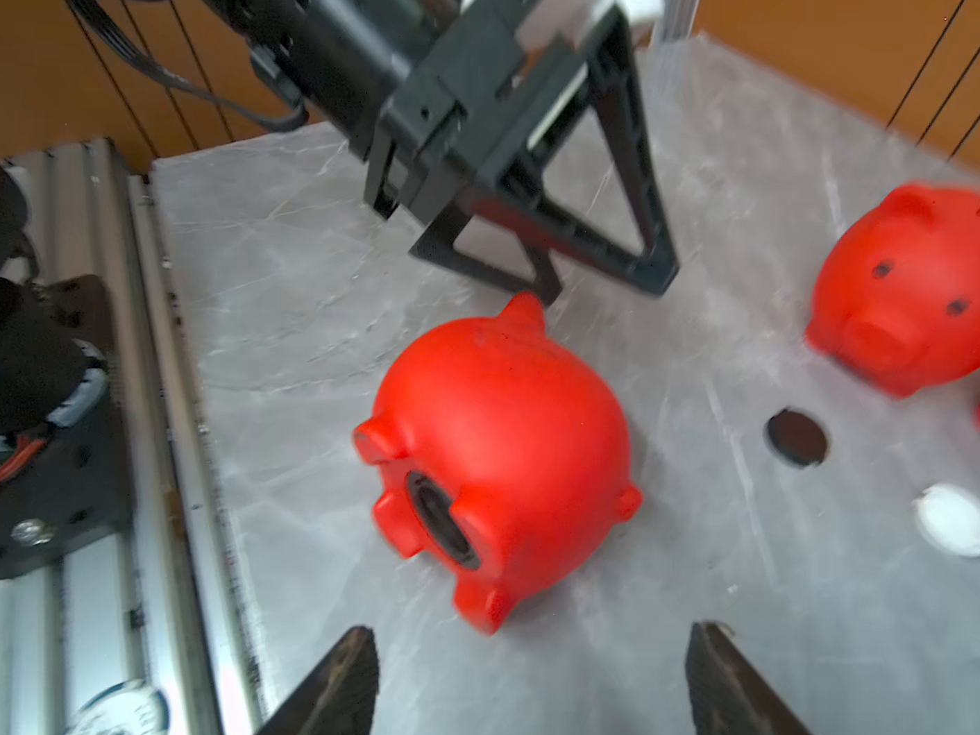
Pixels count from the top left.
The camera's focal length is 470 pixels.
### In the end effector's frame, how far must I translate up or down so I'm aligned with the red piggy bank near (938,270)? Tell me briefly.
Shift 30 mm up.

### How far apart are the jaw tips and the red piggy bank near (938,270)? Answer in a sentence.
The distance from the fingertips to the red piggy bank near (938,270) is 273 mm.

